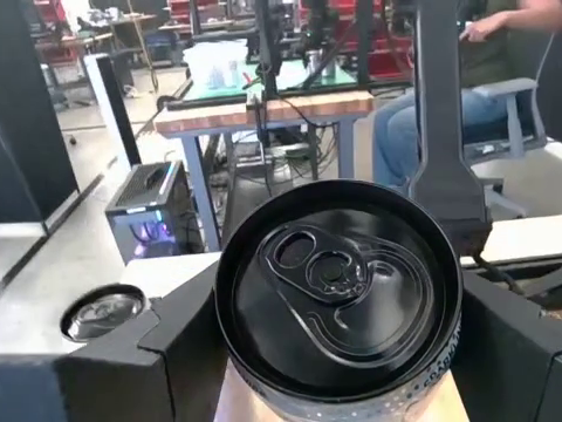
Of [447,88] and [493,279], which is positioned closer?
[447,88]

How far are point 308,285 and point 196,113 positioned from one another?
4.380 feet

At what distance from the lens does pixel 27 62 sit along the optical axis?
2.447 meters

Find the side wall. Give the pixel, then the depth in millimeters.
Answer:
[441, 369], 75 millimeters

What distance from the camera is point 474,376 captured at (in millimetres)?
79

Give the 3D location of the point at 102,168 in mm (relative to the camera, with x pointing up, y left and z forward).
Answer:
(354, 1477, 3241)

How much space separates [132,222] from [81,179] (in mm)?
1940

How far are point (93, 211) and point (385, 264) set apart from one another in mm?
2861

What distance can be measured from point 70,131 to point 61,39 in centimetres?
140.0

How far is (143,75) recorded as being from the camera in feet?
16.417

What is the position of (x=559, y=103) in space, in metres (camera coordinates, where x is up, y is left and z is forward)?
(0.745, -1.934, 2.501)

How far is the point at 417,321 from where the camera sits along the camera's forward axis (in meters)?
0.076

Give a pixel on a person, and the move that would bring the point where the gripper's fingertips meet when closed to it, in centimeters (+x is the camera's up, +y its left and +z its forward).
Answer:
(489, 70), offset (59.7, -84.6, 139.9)

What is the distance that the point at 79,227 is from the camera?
8.086ft

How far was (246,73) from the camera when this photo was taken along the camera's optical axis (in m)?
1.470

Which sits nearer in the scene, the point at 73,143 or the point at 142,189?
the point at 142,189

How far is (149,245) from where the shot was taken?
156.4 centimetres

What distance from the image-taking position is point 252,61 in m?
1.475

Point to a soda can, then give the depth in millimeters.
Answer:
(336, 281), 81 millimeters

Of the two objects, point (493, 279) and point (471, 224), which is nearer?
point (471, 224)
